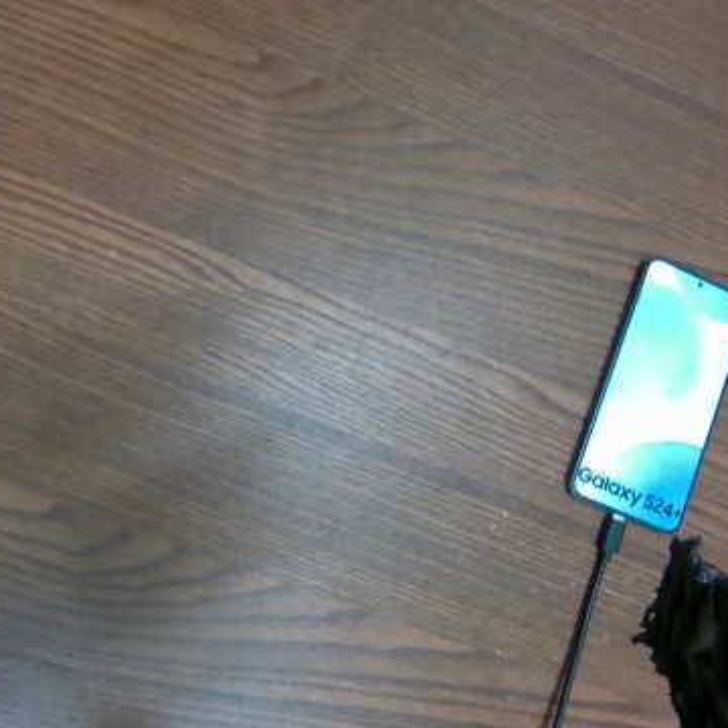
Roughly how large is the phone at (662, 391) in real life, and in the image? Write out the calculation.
Actual span ~ 15.5 cm
Edges: (621, 513), (701, 277)
Apparent span = sqrt((701 - 621)**2 + (513 - 277)**2) = 249 px
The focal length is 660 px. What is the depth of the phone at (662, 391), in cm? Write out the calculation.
Distance = focal length * actual span / apparent span = 660 * 15.5 / 249 = 41.1 cm
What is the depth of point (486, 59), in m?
0.41
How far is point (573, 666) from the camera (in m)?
0.39
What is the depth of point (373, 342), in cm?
38.4
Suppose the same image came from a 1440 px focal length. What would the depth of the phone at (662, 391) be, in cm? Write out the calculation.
Distance = focal length * actual span / apparent span = 1440 * 15.5 / 249 = 89.6 cm
